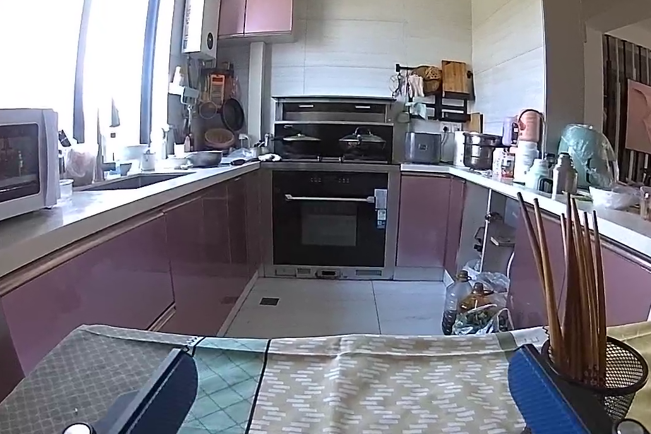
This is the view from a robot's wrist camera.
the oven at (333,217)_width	0.84 m
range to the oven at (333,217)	2.55 m
